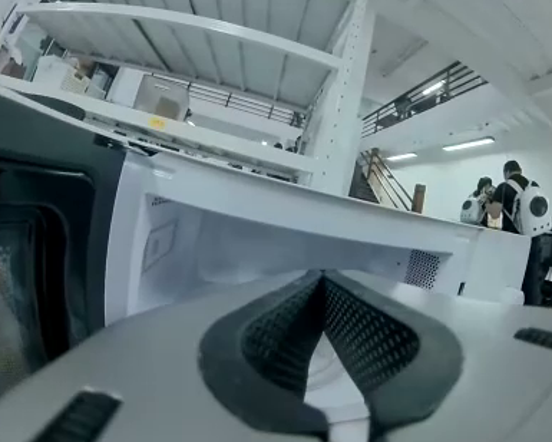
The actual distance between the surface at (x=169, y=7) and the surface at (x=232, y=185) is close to 1702 mm.
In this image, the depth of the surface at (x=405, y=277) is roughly 244 mm.
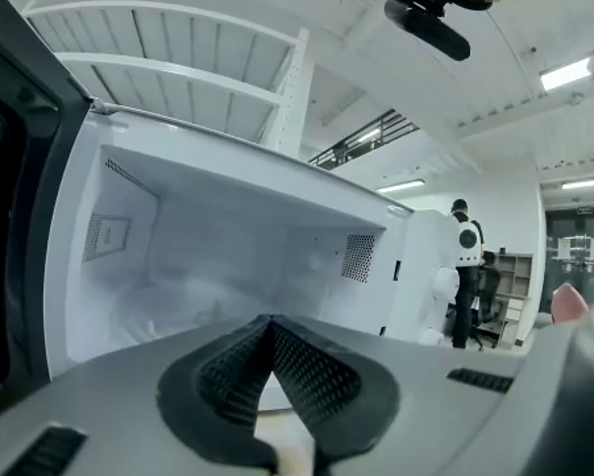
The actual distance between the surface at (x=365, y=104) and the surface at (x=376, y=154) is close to 1296 mm.
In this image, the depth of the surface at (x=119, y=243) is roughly 226 mm.
